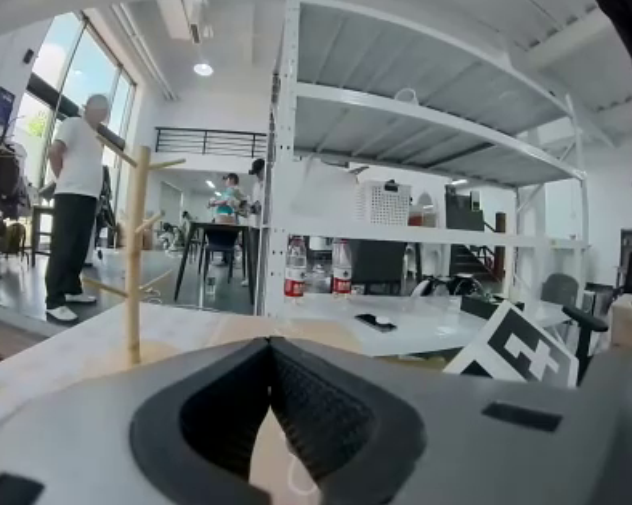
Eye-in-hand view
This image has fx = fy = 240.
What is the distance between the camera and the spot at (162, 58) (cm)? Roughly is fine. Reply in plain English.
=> The z-distance from the camera to the spot at (162, 58) is 439 cm.
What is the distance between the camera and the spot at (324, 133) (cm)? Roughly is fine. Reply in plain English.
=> The z-distance from the camera to the spot at (324, 133) is 104 cm.
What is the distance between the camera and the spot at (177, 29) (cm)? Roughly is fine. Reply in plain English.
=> The z-distance from the camera to the spot at (177, 29) is 356 cm.
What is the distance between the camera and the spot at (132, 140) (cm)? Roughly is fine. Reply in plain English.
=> The z-distance from the camera to the spot at (132, 140) is 462 cm.
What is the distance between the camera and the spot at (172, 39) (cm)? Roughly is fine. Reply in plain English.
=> The z-distance from the camera to the spot at (172, 39) is 385 cm.
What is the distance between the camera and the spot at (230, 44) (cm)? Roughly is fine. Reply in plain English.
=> The z-distance from the camera to the spot at (230, 44) is 448 cm.
